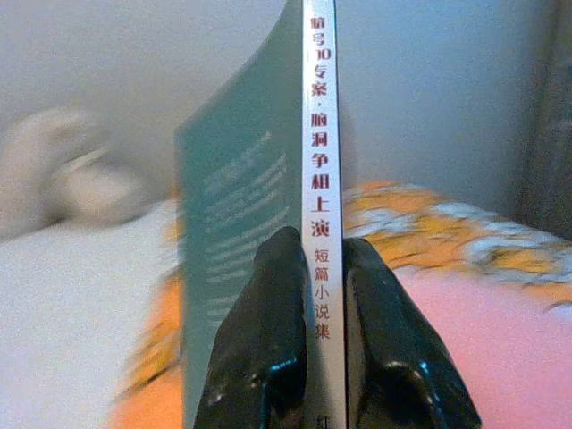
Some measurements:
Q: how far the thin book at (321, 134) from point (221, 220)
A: 3.6 in
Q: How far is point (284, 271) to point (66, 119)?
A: 39.8 in
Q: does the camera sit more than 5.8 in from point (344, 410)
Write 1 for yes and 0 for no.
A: 0
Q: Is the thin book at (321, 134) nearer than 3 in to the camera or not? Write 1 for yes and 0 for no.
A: 0
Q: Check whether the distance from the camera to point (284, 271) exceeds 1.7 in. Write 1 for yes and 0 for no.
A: 1
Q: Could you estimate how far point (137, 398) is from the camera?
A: 15.5 in
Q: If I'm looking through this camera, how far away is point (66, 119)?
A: 34.8 in
